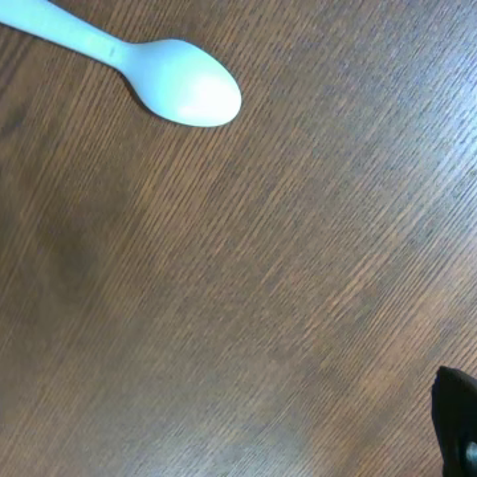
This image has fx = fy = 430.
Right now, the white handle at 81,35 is seventeen centimetres from the gripper tips.
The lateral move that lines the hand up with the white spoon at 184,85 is one centimetre left.
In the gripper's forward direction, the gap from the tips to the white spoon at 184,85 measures thirteen centimetres.
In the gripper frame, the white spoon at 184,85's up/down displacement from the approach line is five centimetres up.
